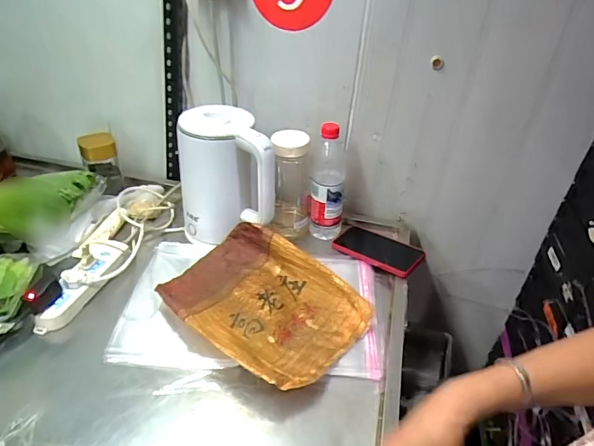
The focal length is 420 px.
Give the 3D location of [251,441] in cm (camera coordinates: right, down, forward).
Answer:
(-5.5, 26.4, 50.5)

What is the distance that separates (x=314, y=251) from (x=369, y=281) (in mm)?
178

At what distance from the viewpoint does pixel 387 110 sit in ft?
2.490

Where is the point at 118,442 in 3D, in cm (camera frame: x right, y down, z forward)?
(-21.4, 26.3, 50.2)

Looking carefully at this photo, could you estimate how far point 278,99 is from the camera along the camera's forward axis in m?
0.900

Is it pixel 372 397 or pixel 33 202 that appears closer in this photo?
pixel 372 397

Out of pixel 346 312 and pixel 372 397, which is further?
pixel 346 312

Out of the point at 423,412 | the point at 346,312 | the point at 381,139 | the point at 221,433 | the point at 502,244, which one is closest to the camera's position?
the point at 423,412

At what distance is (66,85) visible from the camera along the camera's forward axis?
3.288 ft

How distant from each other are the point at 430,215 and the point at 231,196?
0.419 metres

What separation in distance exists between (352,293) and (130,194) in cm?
49.7

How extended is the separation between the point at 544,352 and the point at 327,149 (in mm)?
485

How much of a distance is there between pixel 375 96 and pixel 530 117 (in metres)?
0.277

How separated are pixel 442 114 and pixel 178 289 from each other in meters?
0.548

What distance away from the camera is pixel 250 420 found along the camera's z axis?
1.722ft

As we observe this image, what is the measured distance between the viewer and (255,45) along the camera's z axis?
77.1 centimetres

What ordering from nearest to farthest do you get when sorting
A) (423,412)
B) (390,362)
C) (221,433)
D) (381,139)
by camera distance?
1. (423,412)
2. (221,433)
3. (390,362)
4. (381,139)

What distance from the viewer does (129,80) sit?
3.244ft

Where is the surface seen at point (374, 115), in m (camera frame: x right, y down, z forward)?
(0.141, -0.196, 0.765)

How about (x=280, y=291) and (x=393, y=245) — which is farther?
(x=393, y=245)

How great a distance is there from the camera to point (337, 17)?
0.674m

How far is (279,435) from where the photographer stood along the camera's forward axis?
1.678 ft

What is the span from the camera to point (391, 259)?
32.72 inches
